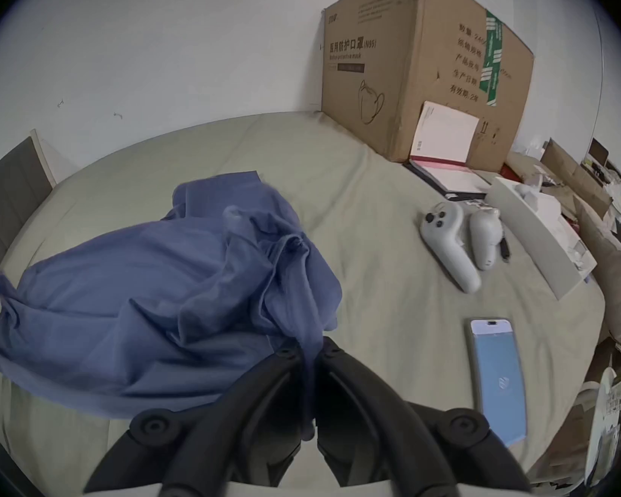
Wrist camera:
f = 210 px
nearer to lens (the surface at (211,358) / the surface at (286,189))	The surface at (211,358).
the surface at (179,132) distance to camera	66.5 centimeters.
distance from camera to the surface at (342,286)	21.2 centimeters.
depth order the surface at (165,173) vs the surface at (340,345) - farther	The surface at (165,173).
